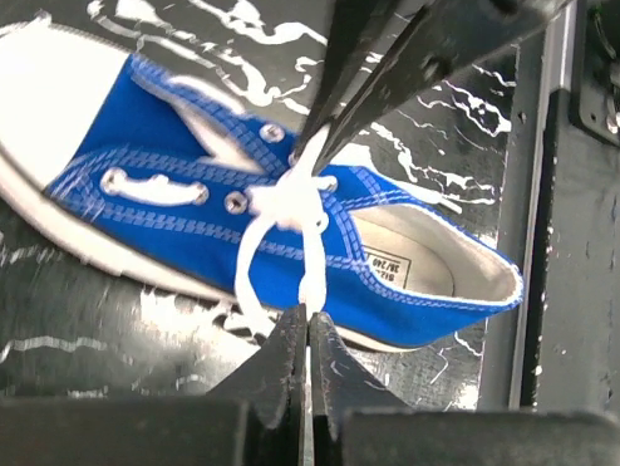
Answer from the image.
need distance the spot at pixel (89, 390) to the spot at pixel (331, 373)
Report lengths in cm. Roughly is fine. 16cm.
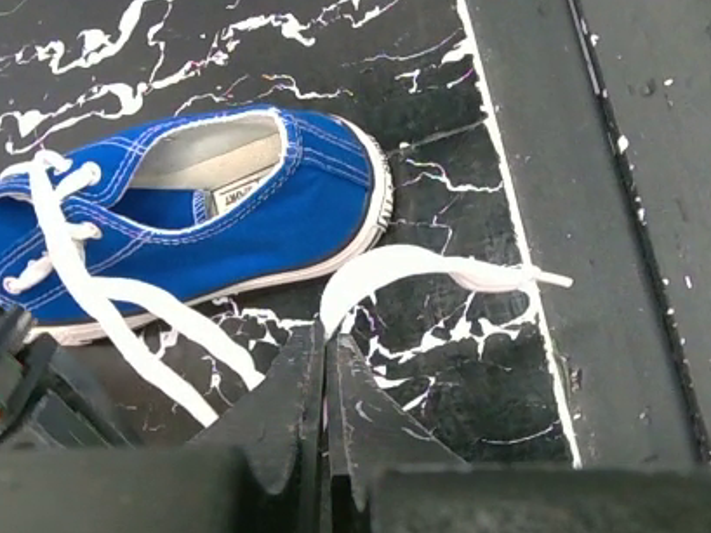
need distance the spot at pixel (82, 101) to the spot at pixel (664, 356)
Report lengths in cm. Roughly is fine. 32cm.
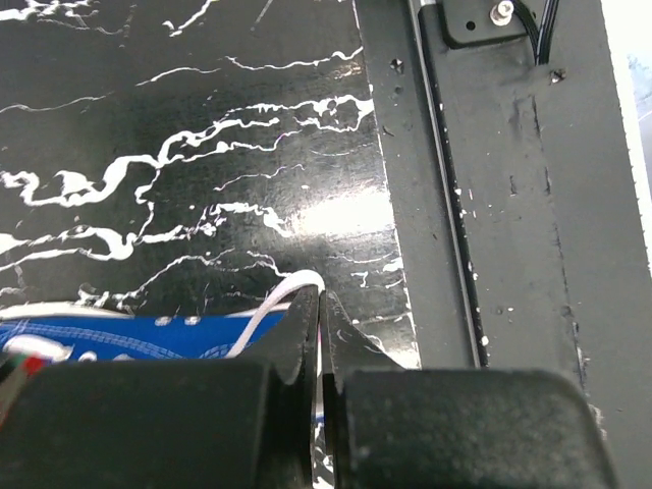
need distance the spot at pixel (331, 320) to the spot at pixel (579, 265)
Report lengths in cm. Roughly is fine. 23cm.
